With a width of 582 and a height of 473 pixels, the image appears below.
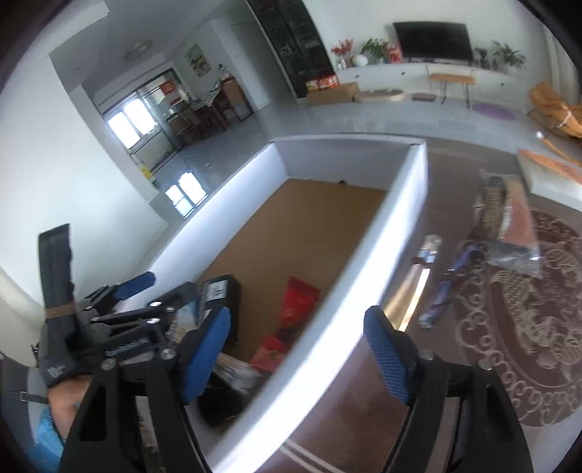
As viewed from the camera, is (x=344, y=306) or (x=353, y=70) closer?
(x=344, y=306)

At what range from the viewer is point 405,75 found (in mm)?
1758

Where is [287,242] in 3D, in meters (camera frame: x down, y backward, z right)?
(-0.013, -0.369, -0.012)

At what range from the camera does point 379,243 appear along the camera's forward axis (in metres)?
0.191

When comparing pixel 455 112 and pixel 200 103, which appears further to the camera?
pixel 200 103

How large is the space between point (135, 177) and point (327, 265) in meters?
3.032

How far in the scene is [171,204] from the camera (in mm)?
2365

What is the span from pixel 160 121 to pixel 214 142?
1904 mm

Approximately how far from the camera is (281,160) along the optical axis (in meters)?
0.462

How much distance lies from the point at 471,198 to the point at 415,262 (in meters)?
0.172

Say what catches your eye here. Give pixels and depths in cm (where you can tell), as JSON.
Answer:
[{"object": "tube", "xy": [426, 262], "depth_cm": 25.6}, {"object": "clear bagged packet", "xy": [509, 222]}, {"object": "black box", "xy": [220, 291], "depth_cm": 30.6}]

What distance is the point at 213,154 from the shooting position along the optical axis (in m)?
2.933

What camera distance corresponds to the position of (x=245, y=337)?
28.7cm

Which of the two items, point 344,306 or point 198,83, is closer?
point 344,306

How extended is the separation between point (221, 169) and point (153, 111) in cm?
337.8

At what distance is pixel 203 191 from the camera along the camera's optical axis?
7.107ft

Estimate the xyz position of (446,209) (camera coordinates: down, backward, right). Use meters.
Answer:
(-0.063, -0.289, 0.239)

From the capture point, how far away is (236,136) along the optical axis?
120.28 inches
